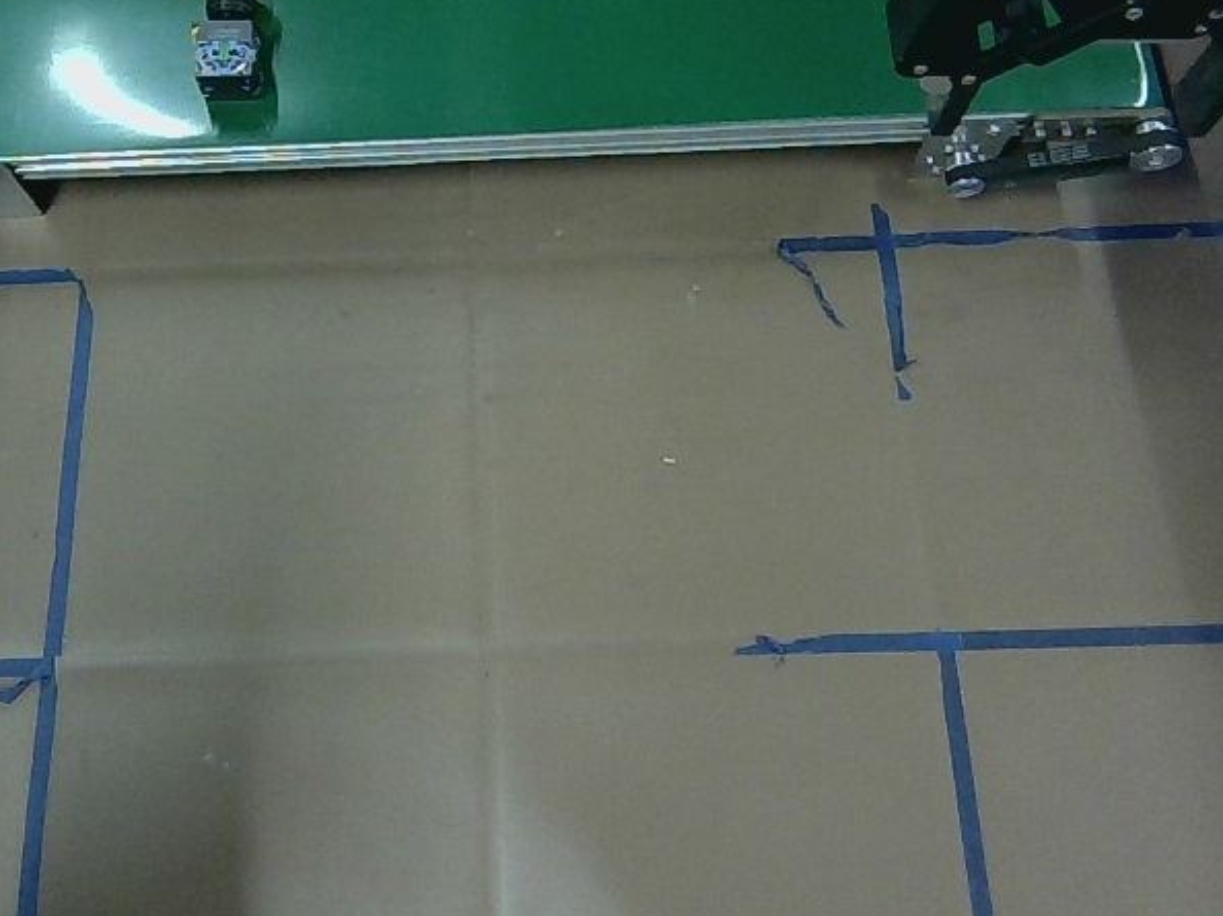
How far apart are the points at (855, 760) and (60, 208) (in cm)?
57.0
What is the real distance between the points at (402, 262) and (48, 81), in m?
0.242
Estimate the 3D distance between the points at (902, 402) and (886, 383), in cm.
1.4
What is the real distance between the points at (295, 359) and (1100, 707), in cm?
48.3
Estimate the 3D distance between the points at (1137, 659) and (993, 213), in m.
0.269
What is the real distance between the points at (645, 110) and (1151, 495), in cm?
35.6
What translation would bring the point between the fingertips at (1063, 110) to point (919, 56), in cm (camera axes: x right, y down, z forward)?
-7.0, -1.2, -5.2
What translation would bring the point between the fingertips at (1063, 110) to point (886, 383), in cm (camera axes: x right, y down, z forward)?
2.6, 12.3, 30.2
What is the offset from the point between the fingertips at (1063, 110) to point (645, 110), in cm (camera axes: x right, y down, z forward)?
-11.3, -3.6, 30.6
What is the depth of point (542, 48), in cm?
86.5
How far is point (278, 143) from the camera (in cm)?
85.3
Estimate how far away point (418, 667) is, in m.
0.787
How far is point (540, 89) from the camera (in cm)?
85.5
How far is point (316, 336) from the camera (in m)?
0.868
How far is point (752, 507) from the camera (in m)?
0.813
